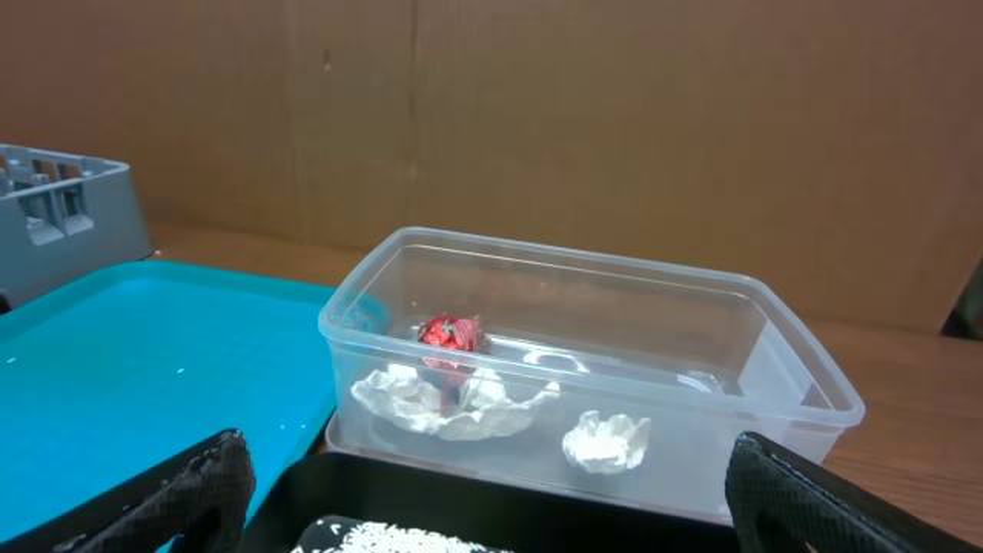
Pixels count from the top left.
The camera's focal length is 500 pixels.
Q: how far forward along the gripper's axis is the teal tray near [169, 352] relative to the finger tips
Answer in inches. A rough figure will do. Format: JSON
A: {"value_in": 11}
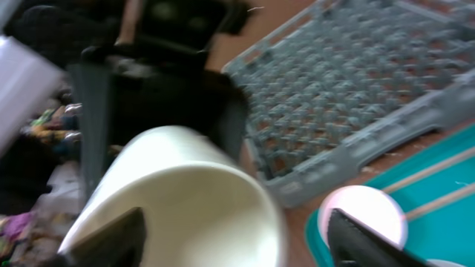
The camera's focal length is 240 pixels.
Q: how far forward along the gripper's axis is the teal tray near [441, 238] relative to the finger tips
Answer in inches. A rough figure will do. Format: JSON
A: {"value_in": 7}
